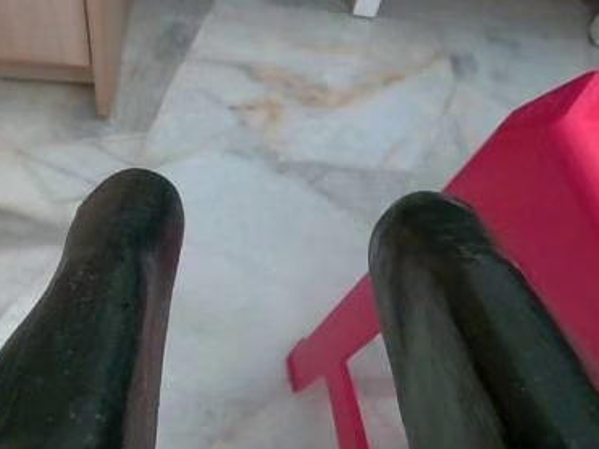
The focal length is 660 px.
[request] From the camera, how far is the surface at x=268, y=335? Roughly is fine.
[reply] 69 cm
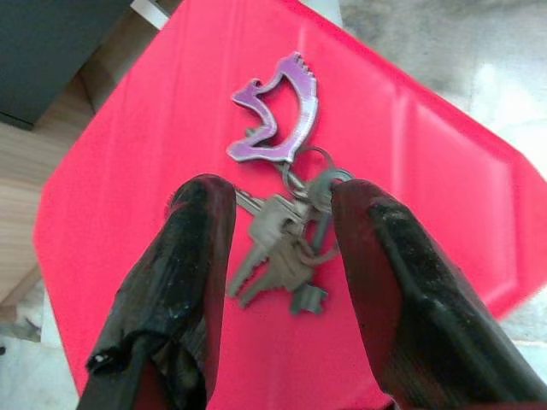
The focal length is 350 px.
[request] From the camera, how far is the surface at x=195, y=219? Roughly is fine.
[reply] 7 cm
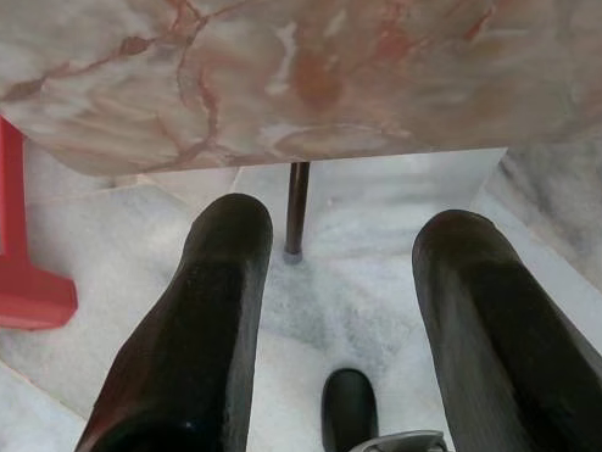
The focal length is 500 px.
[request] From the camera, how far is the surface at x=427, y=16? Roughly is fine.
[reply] 26 cm
